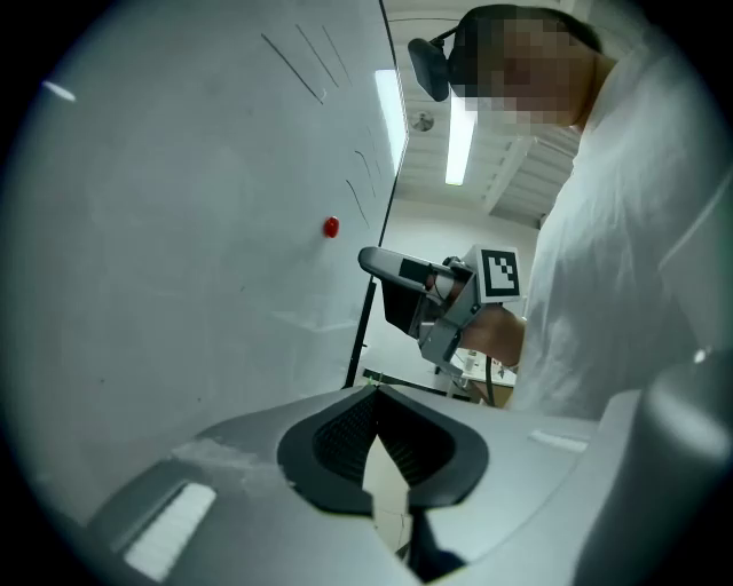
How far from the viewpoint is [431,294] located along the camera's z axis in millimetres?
189

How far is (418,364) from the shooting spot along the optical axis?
2.081m

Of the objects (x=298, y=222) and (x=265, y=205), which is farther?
(x=298, y=222)

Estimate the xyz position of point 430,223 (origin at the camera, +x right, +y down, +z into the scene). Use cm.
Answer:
(89.9, -103.7, 234.8)

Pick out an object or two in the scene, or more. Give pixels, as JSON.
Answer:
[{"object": "whiteboard", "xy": [171, 230]}]

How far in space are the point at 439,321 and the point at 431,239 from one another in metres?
2.405

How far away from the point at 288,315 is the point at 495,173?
2.621 meters

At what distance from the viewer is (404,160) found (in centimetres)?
189.4

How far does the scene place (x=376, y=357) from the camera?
2.186 meters

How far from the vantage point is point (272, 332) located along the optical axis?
16.4 cm

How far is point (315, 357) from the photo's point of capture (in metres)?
0.262

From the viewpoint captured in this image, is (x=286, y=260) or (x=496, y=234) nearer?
(x=286, y=260)

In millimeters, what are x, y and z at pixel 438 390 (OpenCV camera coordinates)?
(888, 1236, 1960)

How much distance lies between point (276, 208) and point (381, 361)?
2.258 m

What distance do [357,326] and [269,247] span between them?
0.345m

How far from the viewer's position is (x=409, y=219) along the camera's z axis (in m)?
2.416

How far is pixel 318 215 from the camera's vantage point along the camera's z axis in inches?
7.67

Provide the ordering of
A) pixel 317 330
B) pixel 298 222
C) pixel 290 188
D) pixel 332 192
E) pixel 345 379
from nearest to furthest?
1. pixel 290 188
2. pixel 298 222
3. pixel 332 192
4. pixel 317 330
5. pixel 345 379
